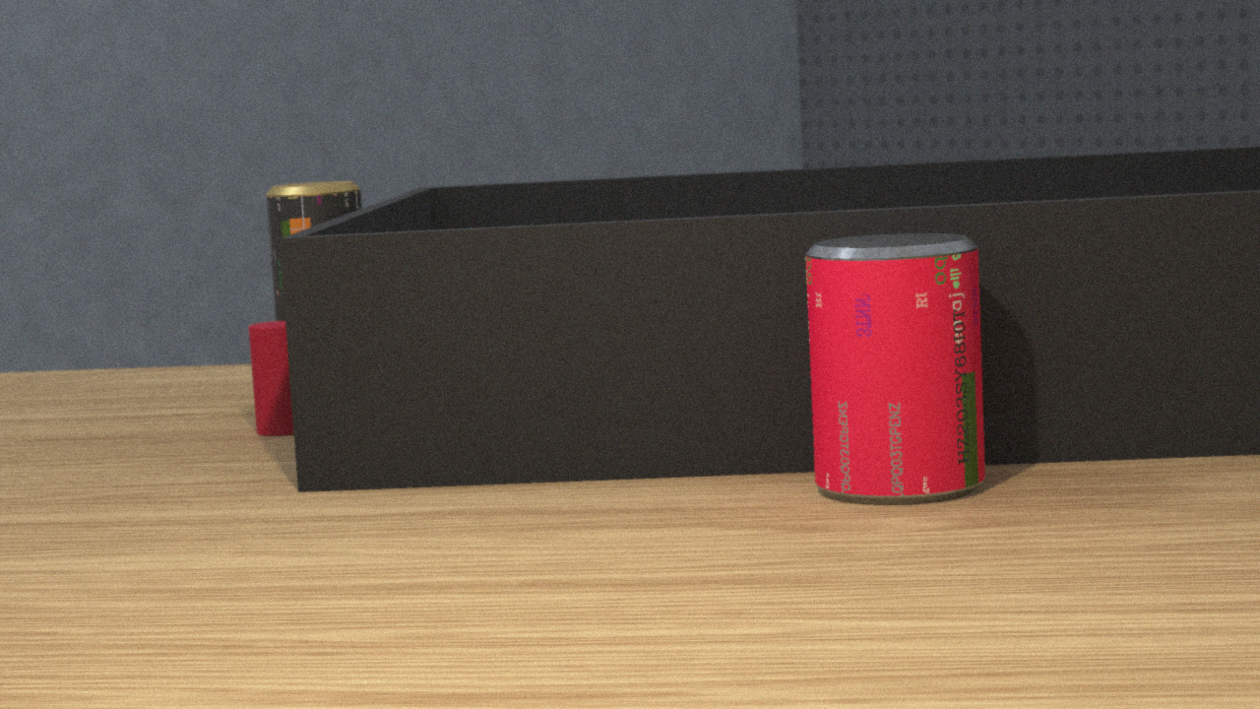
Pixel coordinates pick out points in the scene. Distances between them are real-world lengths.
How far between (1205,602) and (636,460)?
0.333 meters

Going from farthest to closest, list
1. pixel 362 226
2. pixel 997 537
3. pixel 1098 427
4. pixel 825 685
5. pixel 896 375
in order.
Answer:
1. pixel 362 226
2. pixel 1098 427
3. pixel 896 375
4. pixel 997 537
5. pixel 825 685

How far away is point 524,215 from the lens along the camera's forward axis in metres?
1.378

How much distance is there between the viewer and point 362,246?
0.992 m

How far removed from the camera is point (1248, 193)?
0.962m

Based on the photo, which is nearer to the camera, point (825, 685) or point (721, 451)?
point (825, 685)

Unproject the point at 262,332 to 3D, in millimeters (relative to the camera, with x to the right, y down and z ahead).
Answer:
(-200, -12, 1167)

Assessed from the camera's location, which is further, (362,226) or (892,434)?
(362,226)

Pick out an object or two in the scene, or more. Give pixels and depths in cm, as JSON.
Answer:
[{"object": "can", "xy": [896, 367], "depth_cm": 89.8}]

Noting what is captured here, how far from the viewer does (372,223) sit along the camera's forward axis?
117.2cm

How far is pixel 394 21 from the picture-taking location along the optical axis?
15.552 ft

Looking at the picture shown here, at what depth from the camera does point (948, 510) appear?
89.5 cm

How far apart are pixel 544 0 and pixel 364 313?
410.8cm

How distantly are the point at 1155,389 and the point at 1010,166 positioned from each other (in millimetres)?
399

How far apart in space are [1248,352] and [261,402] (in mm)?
524

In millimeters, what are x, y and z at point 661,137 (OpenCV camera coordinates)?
(77, -537, 5297)

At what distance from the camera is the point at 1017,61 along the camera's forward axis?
508.0 centimetres

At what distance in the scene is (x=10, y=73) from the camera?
13.602ft
